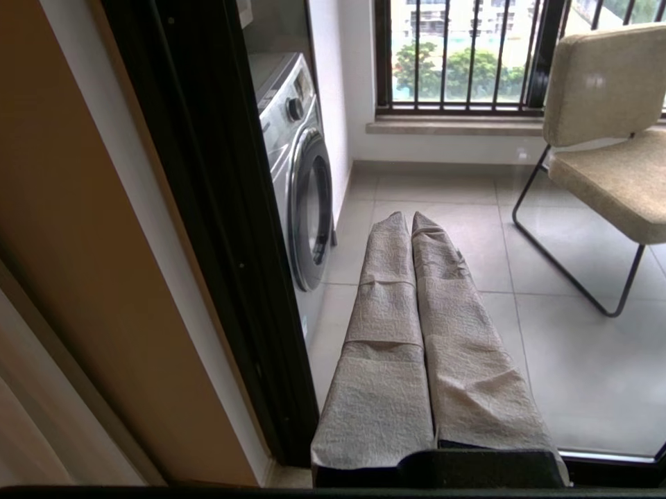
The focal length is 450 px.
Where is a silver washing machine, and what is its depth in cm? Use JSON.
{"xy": [282, 75], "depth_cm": 116.0}
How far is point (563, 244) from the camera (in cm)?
183.2
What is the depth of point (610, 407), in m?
1.317
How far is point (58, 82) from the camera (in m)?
0.460
